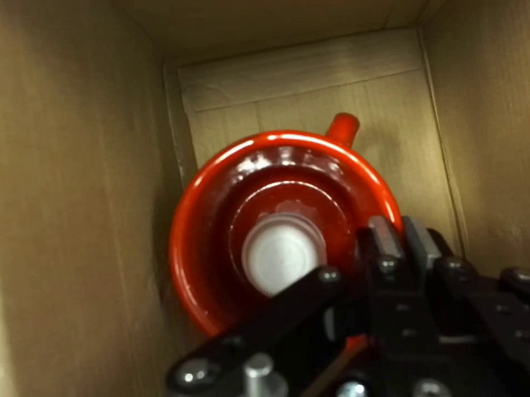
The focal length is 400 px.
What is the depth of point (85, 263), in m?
0.131
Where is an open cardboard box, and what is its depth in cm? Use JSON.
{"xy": [94, 193], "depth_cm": 13.9}
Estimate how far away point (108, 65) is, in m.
0.159
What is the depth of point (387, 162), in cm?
24.7
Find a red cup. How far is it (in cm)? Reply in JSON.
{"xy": [297, 189], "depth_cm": 18.2}
